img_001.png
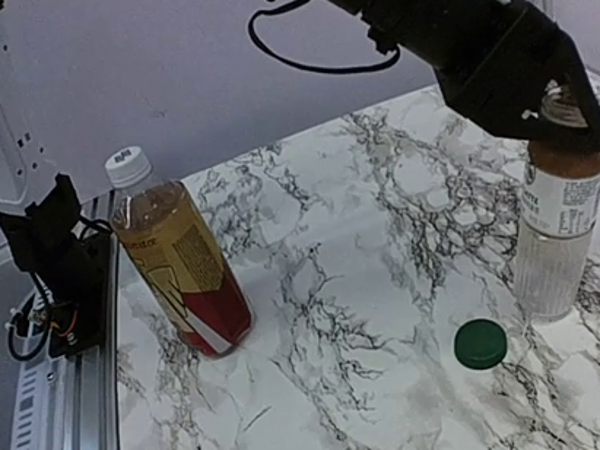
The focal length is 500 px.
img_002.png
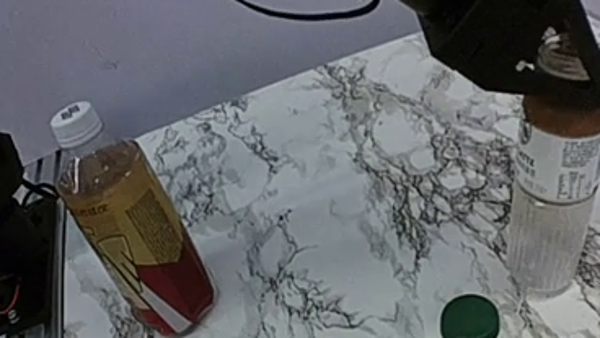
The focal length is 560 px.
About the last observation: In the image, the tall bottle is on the left.
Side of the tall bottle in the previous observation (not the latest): left.
